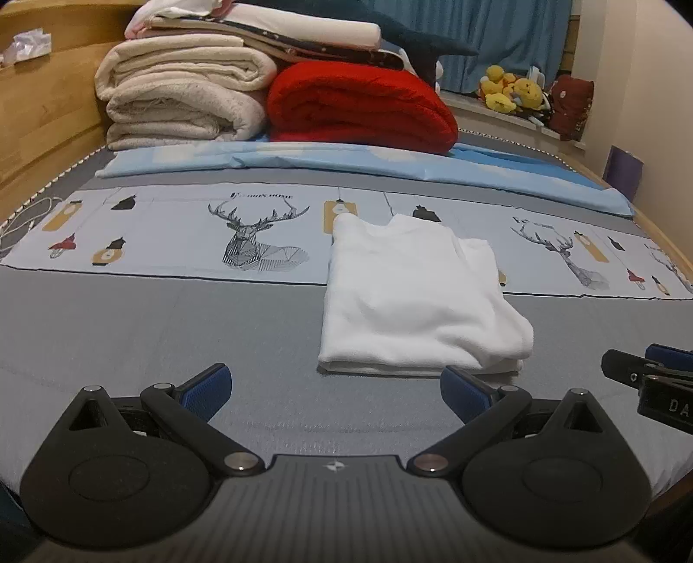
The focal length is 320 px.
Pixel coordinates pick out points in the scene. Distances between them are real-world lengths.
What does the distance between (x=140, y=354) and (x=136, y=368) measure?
2.0cm

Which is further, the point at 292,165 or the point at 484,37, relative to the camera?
the point at 484,37

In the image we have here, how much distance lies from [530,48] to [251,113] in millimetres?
2056

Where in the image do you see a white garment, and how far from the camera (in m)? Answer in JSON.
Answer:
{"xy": [416, 295], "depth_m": 0.350}

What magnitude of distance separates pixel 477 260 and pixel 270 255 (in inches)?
11.64

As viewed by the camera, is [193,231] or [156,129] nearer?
[193,231]

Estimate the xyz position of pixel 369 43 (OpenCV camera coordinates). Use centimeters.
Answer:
(9.1, -73.1, 74.8)

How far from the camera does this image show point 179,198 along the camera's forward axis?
1.917 ft

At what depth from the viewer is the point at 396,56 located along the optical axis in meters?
0.800

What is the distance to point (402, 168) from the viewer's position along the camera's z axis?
762 mm

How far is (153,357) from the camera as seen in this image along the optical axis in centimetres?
30.5

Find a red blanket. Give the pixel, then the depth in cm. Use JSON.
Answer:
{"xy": [360, 108], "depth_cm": 80.0}

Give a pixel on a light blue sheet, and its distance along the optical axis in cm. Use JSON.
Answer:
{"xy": [347, 160], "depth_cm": 75.6}

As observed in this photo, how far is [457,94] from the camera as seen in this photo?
1.683m

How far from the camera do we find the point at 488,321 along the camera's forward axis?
328 mm

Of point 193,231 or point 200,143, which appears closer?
point 193,231

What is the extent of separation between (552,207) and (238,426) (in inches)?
36.51

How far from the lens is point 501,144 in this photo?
120.7 cm

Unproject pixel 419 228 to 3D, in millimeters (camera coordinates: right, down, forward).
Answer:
(123, -93, 476)

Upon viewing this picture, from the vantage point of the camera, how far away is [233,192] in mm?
610
